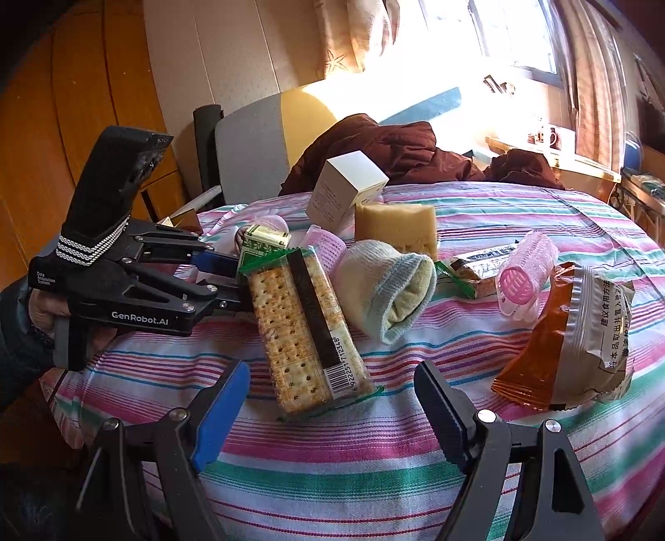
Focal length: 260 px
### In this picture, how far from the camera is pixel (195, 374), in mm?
166 millimeters.

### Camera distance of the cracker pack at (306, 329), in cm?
13.9 centimeters.

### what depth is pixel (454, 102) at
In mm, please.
707 millimeters.

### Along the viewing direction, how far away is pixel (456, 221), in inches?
11.7 inches.

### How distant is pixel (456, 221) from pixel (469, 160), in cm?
25.9 centimeters.

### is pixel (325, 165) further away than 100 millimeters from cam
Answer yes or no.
Yes.

